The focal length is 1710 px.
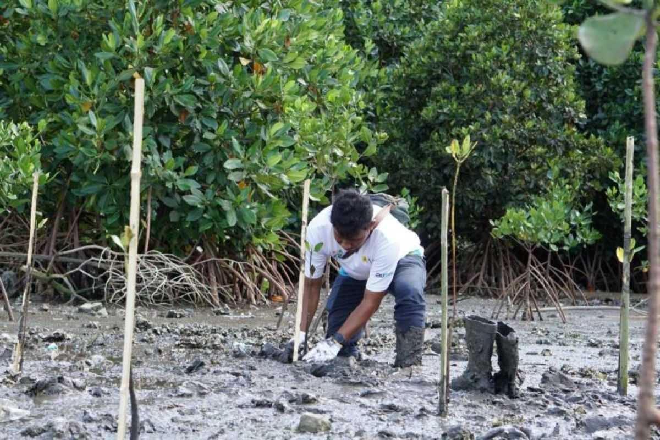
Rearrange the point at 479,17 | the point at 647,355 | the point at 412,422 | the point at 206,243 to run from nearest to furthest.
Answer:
the point at 647,355
the point at 412,422
the point at 206,243
the point at 479,17

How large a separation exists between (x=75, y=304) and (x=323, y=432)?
833cm

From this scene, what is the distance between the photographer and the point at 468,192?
62.5ft

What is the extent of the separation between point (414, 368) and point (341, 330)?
517 millimetres

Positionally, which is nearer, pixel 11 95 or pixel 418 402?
pixel 418 402

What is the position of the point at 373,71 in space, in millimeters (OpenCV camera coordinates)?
(491, -1665, 19165)

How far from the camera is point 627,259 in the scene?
8240 millimetres

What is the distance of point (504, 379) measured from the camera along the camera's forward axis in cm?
874

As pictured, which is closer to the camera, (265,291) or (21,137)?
(21,137)

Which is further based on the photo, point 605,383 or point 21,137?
point 21,137

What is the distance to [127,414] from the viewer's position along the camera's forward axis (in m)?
7.46

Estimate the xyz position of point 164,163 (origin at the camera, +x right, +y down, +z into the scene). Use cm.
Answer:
(-140, -48, 1443)

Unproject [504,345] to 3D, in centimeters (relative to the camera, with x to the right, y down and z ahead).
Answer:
(87, 63, 858)

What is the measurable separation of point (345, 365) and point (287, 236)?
21.3 feet

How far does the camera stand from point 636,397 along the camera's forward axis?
8777 millimetres

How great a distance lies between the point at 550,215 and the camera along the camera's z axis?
16.3 meters

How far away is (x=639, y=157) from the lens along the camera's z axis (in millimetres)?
20266

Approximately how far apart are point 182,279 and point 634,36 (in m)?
13.2

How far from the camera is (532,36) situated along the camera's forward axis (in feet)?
61.6

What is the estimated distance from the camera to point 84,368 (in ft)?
31.1

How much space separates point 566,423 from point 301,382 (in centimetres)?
201

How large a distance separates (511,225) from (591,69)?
548 centimetres

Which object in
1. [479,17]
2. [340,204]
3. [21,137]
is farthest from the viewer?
[479,17]
